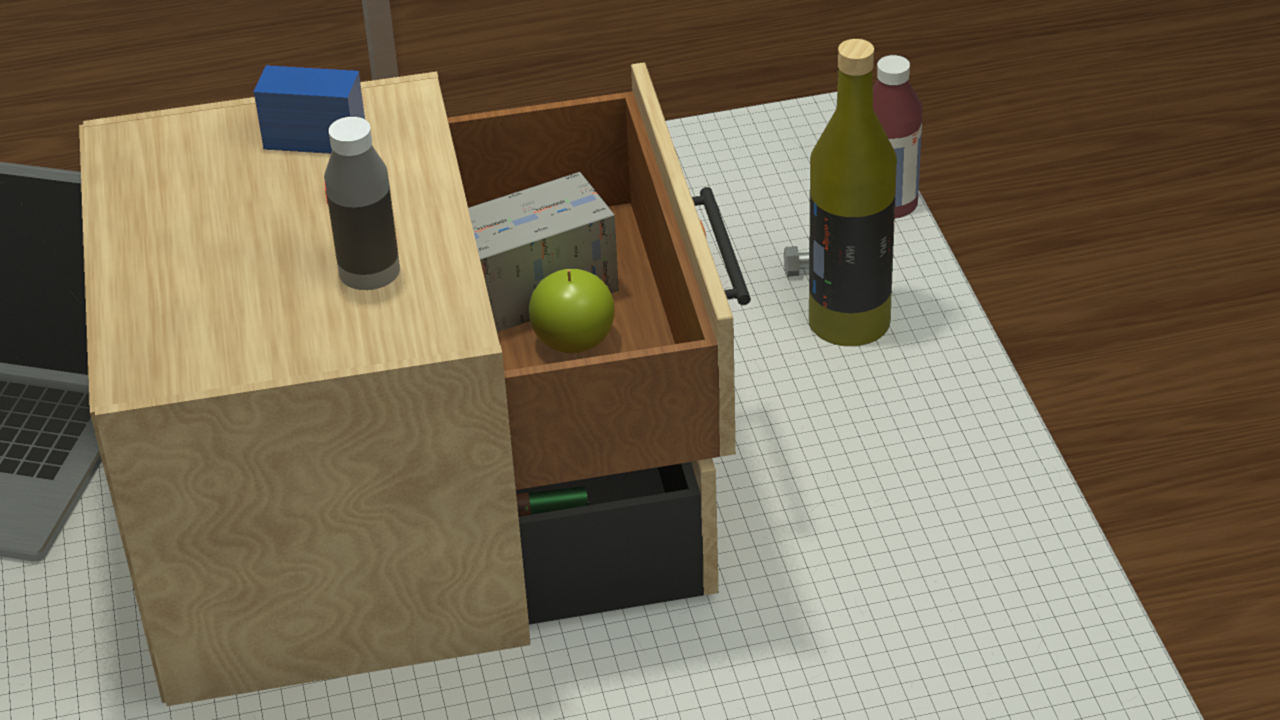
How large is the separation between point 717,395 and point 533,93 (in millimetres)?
2287

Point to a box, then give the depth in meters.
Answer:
(542,242), 2.012 meters

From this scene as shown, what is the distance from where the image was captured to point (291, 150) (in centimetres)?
199.7

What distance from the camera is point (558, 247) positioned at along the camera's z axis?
202.3cm

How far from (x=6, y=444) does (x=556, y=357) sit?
527 millimetres

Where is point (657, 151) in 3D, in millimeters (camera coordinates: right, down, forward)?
(14, -170, 2015)

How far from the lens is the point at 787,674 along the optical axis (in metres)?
1.97

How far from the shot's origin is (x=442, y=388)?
181.1 cm

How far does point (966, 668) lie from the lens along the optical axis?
1.97 m

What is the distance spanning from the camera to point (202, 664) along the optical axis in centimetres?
194.9

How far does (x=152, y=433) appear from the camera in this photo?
178.6 centimetres

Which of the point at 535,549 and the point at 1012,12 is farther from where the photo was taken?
the point at 1012,12

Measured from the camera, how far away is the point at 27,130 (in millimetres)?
4088

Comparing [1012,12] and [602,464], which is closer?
[602,464]

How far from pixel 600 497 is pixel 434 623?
21.7 centimetres

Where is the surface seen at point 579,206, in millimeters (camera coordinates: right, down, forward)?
(-50, -126, 2039)

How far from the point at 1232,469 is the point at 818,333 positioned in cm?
128.8

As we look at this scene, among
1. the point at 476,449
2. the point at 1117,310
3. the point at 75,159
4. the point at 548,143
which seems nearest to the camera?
the point at 476,449
